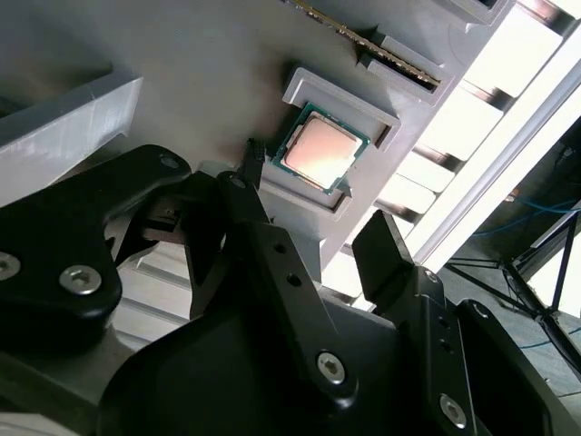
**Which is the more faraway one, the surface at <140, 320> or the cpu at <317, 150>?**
The surface at <140, 320> is further away.

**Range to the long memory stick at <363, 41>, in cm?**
The depth is 14.6cm.

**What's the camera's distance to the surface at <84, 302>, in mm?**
I'd say 62mm.

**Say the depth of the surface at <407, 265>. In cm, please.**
Approximately 12.5cm.

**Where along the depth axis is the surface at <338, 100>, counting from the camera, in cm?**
About 17.3cm from the camera.

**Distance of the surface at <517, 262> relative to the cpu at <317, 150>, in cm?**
Roughly 119.7cm.

